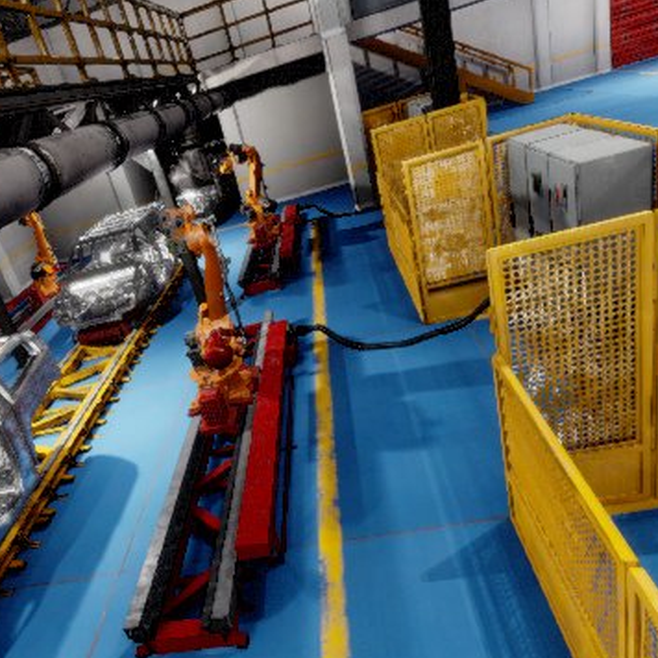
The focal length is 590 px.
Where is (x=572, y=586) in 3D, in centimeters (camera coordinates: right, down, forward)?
(141, 154, 365)

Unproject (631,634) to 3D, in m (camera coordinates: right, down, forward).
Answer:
(1.26, 1.31, 2.64)

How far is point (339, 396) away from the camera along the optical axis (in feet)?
24.0

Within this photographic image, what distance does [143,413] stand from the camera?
8.03 meters

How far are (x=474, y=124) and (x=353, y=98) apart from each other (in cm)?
431

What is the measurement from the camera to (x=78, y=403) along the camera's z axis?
8.63 meters

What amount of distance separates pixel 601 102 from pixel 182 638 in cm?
2123

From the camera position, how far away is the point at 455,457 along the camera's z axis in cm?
580

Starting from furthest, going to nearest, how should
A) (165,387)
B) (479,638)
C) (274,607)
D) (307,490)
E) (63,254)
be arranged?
(63,254) → (165,387) → (307,490) → (274,607) → (479,638)

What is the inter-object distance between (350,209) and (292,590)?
12.7 m

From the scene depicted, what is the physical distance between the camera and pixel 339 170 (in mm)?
19375

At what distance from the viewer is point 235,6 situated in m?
24.7

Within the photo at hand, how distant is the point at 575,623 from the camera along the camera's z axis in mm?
3652

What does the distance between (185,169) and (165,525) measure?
7.27 metres

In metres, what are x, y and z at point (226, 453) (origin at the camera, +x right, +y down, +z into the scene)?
(-1.21, 1.45, 6.64)

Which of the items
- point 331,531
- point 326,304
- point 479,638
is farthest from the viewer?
point 326,304

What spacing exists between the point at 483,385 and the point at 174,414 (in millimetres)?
3923

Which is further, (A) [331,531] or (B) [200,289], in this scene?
(B) [200,289]

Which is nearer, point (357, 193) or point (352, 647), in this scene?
point (352, 647)

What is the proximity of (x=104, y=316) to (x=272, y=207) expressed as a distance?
4.94 metres

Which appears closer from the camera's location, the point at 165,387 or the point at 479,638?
the point at 479,638

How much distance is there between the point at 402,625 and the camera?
417cm

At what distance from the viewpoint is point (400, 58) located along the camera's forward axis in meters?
23.6
